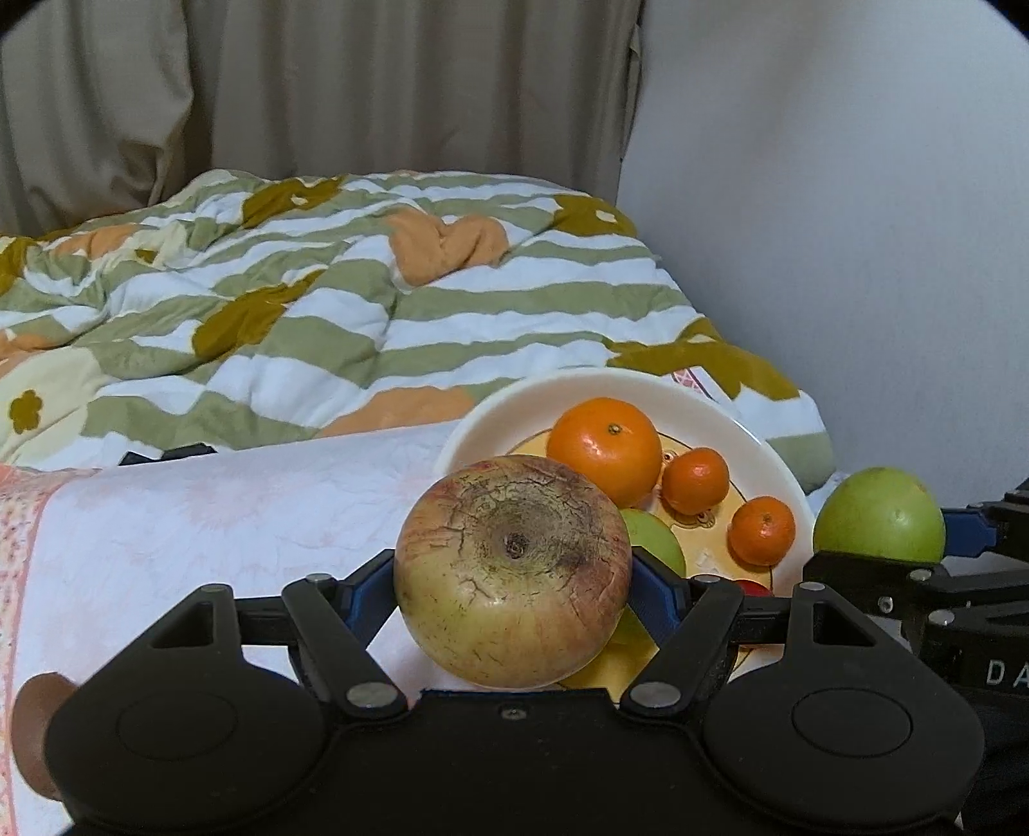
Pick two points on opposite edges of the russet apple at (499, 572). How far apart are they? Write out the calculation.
Actual size ≈ 6.3 cm
Endpoints: (395, 572), (630, 572)
Apparent size = 630 - 395 = 235 px
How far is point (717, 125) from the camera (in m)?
0.74
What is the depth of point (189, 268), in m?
0.67
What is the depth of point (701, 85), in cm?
73.3
